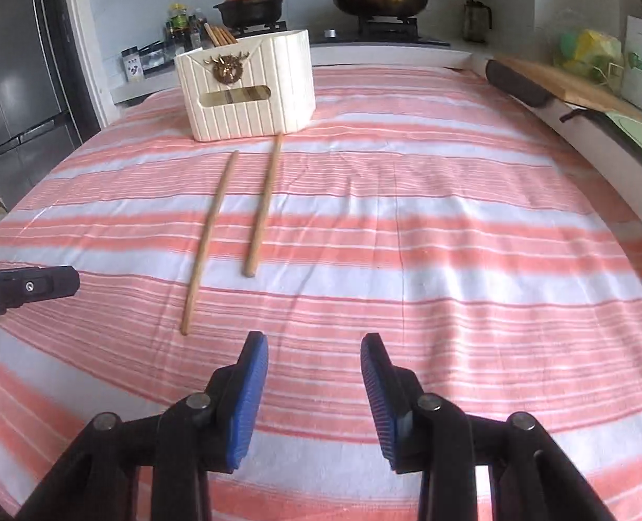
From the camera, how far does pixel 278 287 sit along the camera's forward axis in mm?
198

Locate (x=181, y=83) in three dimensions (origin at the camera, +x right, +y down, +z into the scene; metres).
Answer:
(-0.176, -0.225, 0.335)

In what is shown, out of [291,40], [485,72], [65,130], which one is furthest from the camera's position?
[65,130]

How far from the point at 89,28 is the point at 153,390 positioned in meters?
1.021

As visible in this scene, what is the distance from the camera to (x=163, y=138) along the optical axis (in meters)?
0.419

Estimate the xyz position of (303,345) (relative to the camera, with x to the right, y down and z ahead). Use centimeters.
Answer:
(-0.9, 4.5, 16.7)

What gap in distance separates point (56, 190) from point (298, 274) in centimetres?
43.8

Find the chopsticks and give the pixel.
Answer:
(263, 216)

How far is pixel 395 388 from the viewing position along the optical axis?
8.1 cm

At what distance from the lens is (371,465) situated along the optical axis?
0.382ft

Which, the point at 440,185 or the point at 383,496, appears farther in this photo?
the point at 440,185

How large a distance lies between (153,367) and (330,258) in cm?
13.1

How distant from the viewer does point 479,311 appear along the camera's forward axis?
170 millimetres

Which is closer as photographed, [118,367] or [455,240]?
[118,367]

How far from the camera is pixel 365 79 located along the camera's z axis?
558 millimetres

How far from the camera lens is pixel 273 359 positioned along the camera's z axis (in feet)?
0.528

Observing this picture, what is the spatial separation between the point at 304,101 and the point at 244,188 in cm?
16.7

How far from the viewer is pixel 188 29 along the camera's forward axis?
3.166 feet
